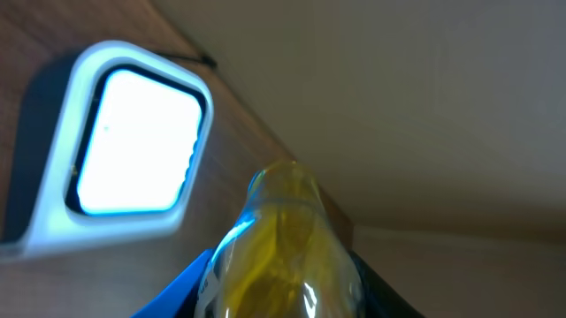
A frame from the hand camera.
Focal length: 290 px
(1) From pixel column 486, row 244, how far is pixel column 500, row 149 (m)? A rough figure will do. Tell me briefly.
Solution: About 0.44 m apart.
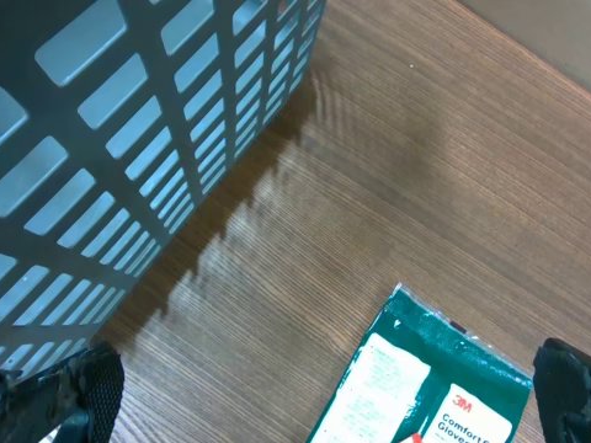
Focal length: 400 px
(2) From pixel column 457, row 319, how far is pixel column 6, row 32 (m)? A rough figure will do. Tell me briefly.
Solution: About 0.33 m apart.
